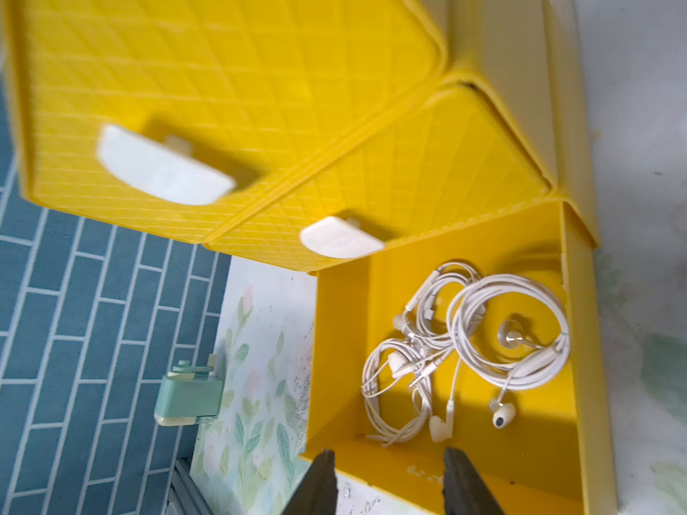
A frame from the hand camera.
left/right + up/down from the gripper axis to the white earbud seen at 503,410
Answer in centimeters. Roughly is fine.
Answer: 7 centimeters to the right, 6 centimeters down
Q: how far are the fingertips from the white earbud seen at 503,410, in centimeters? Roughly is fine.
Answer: about 12 centimeters
